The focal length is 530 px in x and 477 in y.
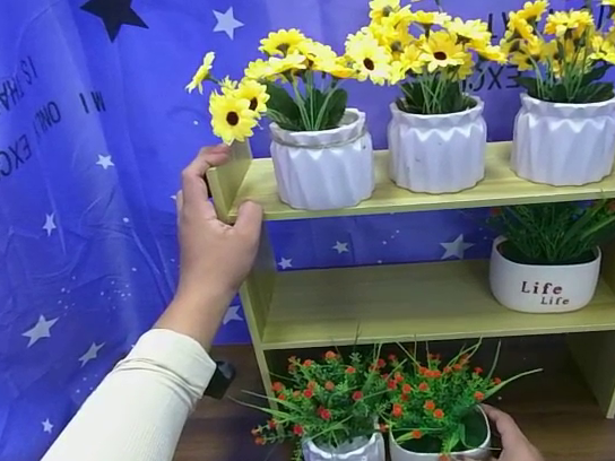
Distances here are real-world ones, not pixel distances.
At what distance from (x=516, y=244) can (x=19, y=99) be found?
528 millimetres

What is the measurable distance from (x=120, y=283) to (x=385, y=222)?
1.289ft

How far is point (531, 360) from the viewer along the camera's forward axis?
0.707m

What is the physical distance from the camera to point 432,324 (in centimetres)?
55.4

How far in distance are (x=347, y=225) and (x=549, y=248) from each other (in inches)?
9.62

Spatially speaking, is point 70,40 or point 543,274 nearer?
point 543,274

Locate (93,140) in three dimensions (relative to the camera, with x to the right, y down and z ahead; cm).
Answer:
(-25.8, -12.1, 67.7)

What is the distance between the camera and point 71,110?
0.645 m

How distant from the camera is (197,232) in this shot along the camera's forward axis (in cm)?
44.8

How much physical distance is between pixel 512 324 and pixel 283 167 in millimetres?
303

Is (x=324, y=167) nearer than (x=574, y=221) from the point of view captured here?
Yes

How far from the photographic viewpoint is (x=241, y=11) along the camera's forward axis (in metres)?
0.535

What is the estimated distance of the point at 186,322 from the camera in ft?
1.368

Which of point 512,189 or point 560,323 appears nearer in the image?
point 512,189

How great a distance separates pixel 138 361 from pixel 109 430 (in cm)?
6.1

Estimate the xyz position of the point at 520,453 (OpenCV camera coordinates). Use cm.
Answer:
(20.8, 24.4, 49.1)

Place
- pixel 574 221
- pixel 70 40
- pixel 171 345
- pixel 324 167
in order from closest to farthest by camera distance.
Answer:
pixel 171 345 → pixel 324 167 → pixel 574 221 → pixel 70 40

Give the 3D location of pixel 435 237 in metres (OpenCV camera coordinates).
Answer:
(0.165, 0.010, 0.667)

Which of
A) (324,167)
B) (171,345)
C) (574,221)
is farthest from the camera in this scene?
(574,221)

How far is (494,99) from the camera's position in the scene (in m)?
0.571

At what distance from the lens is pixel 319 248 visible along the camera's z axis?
693 mm

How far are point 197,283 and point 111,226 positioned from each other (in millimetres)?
347

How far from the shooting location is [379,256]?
2.272 ft
